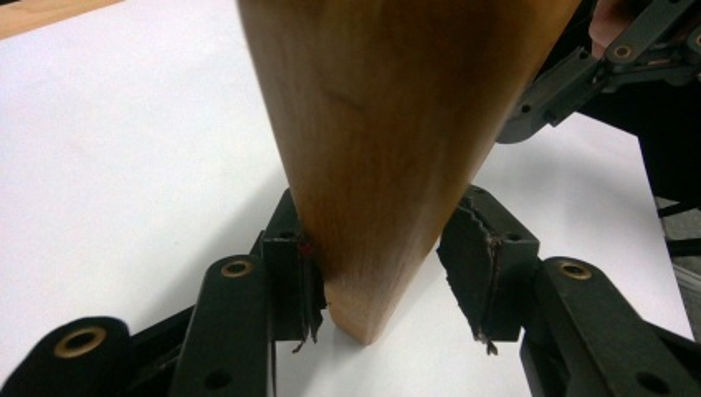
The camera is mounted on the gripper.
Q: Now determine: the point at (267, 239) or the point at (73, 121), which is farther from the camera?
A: the point at (73, 121)
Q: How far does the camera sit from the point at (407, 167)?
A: ~4.6 cm
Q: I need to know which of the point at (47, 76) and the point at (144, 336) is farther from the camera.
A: the point at (47, 76)
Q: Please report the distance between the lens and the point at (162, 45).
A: ~30.2 cm
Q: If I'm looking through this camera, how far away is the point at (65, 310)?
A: ~15.1 cm
